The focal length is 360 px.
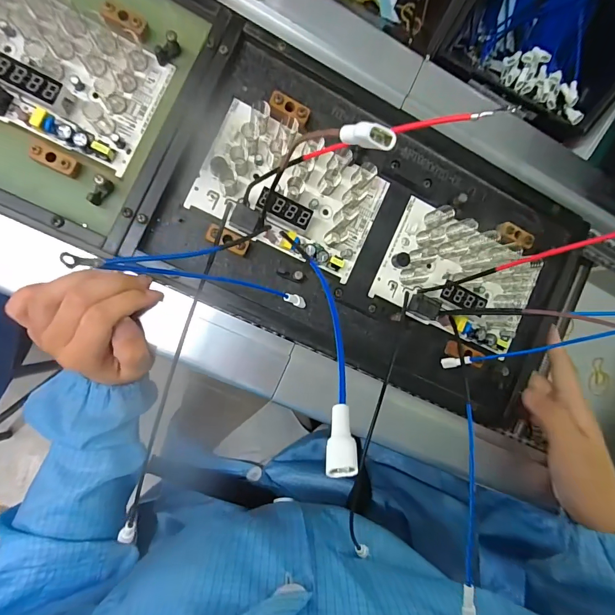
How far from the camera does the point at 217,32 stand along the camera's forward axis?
0.862ft

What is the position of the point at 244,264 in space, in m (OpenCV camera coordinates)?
(-0.048, -0.033, 0.278)

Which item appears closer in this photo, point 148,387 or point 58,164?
point 58,164

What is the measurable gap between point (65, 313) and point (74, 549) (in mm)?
194

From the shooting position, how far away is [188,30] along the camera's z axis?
0.887ft

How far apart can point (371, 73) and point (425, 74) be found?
0.142 ft

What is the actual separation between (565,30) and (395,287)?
32.6cm

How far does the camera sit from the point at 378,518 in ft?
1.314

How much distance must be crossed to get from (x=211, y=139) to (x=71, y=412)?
23.6 cm

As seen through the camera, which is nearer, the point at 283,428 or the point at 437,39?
the point at 437,39

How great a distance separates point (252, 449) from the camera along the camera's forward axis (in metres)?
0.477

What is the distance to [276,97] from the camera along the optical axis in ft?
0.884

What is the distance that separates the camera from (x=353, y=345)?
0.294 meters

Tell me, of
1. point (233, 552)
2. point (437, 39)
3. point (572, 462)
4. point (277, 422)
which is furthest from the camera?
point (277, 422)

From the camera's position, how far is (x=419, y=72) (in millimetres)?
293

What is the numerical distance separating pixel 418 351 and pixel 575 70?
0.320 meters

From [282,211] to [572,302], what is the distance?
363 mm

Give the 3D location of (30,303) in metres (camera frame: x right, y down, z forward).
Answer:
(-0.176, -0.003, 0.232)

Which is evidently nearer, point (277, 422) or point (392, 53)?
point (392, 53)

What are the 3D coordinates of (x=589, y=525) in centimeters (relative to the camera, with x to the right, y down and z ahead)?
(20.9, 16.1, 27.0)

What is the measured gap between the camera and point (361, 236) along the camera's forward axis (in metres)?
0.295

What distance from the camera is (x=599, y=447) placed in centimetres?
26.9

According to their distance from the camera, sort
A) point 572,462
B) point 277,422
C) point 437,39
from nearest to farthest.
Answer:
point 572,462, point 437,39, point 277,422
